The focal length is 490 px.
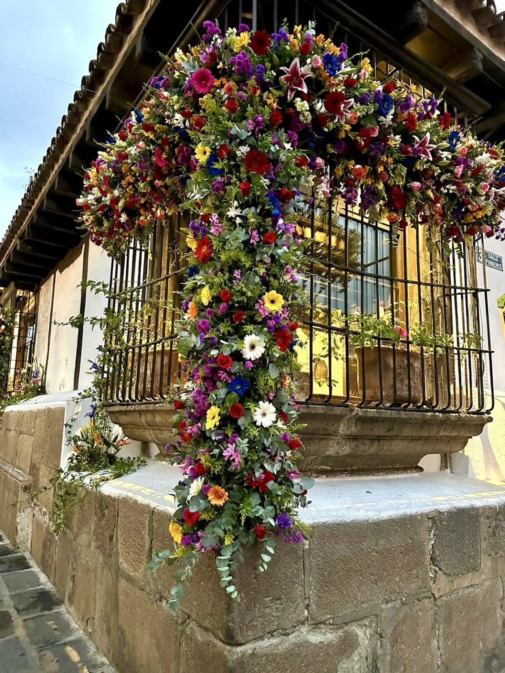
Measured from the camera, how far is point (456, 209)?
2.59 metres

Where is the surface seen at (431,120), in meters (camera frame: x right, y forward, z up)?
(0.86, 2.36, 1.04)

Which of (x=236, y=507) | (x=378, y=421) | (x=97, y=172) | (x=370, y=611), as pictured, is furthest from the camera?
(x=97, y=172)

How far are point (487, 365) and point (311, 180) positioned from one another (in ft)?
7.42

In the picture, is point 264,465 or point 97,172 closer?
point 264,465

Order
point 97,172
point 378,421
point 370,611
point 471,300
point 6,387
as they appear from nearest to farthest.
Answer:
point 370,611
point 378,421
point 97,172
point 471,300
point 6,387

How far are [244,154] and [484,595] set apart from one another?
2366 mm

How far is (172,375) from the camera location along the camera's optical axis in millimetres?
2861

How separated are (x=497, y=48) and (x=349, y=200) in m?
2.16

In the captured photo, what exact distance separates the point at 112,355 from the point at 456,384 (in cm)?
233

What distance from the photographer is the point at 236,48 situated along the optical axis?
191 centimetres

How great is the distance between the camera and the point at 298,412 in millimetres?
2172

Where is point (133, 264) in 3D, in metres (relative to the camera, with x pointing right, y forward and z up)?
(-0.77, 3.16, 0.47)

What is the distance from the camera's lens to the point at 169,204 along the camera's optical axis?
2510mm

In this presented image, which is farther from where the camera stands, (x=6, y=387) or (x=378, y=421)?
(x=6, y=387)

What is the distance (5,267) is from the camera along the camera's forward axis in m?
7.14

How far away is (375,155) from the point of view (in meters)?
2.20

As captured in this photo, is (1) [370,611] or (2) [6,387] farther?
(2) [6,387]

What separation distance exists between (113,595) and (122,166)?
7.24ft

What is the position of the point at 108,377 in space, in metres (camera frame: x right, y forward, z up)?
(-0.99, 3.34, -0.28)

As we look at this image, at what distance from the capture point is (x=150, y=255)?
310 cm

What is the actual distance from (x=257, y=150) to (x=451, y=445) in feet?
7.04

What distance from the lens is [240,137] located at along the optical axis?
5.86ft
